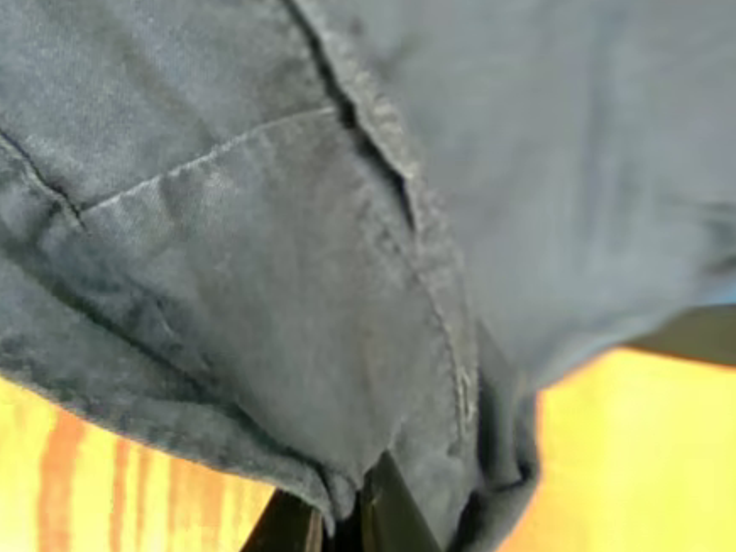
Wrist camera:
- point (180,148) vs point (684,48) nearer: Point (180,148).
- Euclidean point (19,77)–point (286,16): 8cm.
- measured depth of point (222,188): 16cm.
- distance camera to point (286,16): 18cm.
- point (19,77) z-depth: 15cm.
